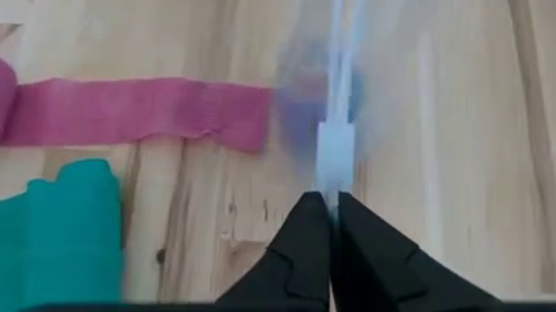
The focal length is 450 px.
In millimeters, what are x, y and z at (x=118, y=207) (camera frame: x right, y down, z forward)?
(-103, 33, 291)

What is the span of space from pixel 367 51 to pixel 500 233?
0.514ft

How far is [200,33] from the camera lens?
0.344 metres

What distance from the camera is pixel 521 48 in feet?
1.067

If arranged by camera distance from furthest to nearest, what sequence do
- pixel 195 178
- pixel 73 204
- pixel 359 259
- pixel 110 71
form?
pixel 110 71 > pixel 195 178 > pixel 73 204 > pixel 359 259

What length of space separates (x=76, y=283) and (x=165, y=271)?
0.055 m

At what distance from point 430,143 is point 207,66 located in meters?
0.171

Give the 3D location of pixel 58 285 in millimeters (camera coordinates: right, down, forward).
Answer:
(-121, 71, 248)

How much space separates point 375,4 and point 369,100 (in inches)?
3.28

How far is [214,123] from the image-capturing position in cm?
31.9

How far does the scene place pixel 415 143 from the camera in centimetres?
30.7

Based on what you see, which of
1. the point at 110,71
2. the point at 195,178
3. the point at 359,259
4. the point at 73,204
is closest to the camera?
the point at 359,259

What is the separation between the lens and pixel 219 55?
33.7 cm

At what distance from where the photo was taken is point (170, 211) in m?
0.299

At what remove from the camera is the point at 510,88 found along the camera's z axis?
1.036 feet

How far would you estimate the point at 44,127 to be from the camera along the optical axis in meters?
0.321

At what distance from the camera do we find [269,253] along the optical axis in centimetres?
7.4

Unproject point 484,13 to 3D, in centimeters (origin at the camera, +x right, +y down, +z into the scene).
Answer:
(15.9, -11.1, 33.7)

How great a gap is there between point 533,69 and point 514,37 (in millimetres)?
29

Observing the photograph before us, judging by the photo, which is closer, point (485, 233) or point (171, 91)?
point (485, 233)

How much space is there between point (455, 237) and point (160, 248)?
7.50 inches

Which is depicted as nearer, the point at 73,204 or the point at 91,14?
the point at 73,204

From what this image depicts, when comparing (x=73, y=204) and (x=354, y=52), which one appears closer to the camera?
(x=73, y=204)
